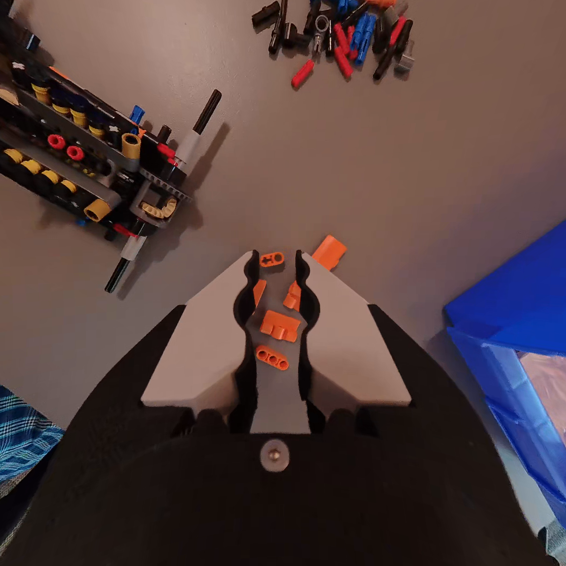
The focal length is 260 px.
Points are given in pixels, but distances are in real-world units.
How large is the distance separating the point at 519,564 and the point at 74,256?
20.1cm

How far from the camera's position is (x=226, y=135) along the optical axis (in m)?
0.148

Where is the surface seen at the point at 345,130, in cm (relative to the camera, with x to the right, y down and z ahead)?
(3.8, -9.5, 15.7)

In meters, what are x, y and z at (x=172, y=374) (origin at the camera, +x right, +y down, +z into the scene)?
(-0.030, 0.024, 0.069)

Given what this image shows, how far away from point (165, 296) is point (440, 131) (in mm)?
206

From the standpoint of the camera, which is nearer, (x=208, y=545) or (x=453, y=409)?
(x=208, y=545)

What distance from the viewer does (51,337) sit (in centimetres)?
15.4

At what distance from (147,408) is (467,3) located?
0.262 m

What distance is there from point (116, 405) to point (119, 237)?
4.73 inches

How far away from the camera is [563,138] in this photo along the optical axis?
0.178m

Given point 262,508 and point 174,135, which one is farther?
point 174,135

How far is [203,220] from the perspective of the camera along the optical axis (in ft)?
0.508

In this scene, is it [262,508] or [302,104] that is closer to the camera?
[262,508]

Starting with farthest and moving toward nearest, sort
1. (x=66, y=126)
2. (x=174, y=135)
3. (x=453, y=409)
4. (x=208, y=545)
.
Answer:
(x=174, y=135)
(x=66, y=126)
(x=453, y=409)
(x=208, y=545)

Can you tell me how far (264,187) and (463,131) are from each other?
136mm

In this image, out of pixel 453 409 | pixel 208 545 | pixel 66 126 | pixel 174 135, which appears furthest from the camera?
pixel 174 135

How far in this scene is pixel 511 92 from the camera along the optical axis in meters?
0.167

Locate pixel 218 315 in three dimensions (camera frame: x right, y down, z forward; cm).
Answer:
(-2.3, 1.1, 8.8)

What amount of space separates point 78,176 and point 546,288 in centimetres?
24.8

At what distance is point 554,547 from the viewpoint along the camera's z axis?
140.0cm

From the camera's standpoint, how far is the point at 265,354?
172 millimetres

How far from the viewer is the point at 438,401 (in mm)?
64

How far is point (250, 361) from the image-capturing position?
0.242 ft
